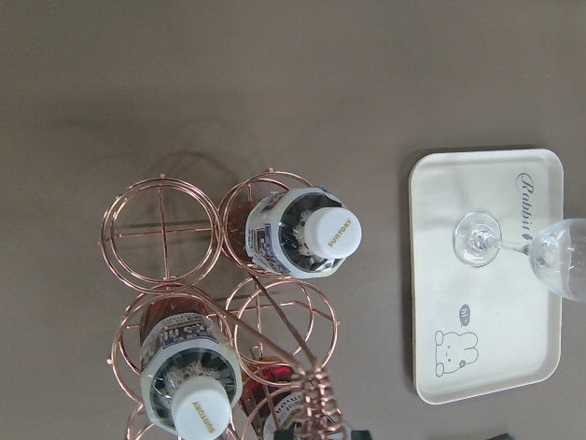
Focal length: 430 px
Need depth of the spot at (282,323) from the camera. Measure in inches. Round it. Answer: 19 inches.
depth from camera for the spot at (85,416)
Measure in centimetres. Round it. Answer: I'd say 43 centimetres.
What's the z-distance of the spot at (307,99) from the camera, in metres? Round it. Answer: It's 0.47 metres away.
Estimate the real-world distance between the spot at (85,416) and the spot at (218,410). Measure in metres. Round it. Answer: It comes to 0.26 metres.
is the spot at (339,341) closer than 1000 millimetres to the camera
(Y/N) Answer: Y
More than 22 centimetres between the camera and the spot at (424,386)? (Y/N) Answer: Y
